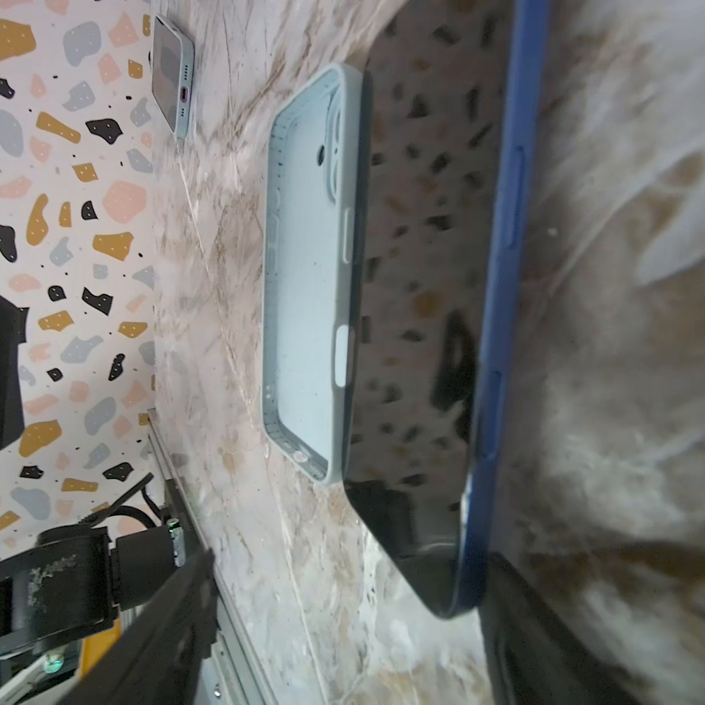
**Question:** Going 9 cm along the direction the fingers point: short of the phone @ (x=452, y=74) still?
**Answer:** nope

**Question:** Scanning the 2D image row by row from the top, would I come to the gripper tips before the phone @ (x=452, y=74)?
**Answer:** Nope.

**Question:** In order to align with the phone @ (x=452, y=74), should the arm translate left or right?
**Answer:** Confirmed: right.

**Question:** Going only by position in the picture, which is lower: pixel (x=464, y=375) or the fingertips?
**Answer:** In the picture, the fingertips appear lower than pixel (x=464, y=375).

